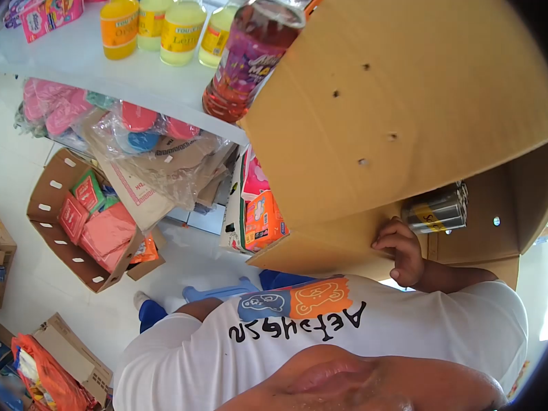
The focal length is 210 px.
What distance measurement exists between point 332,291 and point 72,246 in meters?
0.81

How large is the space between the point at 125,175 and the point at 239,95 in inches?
15.83

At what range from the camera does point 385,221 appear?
323 mm

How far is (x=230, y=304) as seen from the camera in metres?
0.27

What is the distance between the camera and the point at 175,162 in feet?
1.43

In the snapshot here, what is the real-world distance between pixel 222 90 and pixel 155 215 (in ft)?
1.25

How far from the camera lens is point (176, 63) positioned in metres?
0.21

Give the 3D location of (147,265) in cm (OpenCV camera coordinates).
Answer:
(-47.7, 23.3, 67.3)

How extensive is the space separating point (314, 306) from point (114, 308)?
1.25 m

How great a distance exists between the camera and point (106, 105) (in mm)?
367

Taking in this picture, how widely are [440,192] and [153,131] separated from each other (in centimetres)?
59.4

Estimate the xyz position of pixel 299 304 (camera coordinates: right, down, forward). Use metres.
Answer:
(0.036, 0.128, 0.253)

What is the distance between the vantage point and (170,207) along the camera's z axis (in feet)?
1.52

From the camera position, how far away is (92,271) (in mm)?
478

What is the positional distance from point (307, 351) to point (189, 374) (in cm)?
12.3

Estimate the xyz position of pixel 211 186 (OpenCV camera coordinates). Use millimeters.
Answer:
(-165, -50, 539)

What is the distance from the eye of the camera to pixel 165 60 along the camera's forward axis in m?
0.20

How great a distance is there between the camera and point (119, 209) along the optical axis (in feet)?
1.83
